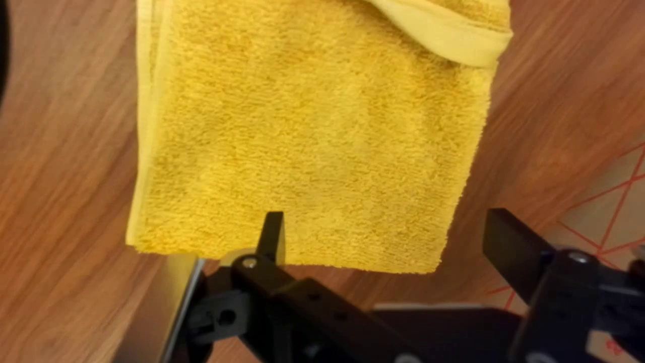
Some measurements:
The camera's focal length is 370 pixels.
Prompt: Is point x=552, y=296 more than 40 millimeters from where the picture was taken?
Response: Yes

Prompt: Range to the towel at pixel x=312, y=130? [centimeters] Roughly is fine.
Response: Roughly 21 centimeters from the viewpoint.

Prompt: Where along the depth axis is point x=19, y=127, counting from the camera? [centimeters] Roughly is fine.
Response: Roughly 20 centimeters.

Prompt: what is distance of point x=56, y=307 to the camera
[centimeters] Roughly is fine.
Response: Somewhere near 23 centimeters.

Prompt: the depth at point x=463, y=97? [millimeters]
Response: Close to 212 millimeters.

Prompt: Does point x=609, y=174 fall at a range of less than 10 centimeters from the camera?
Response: No

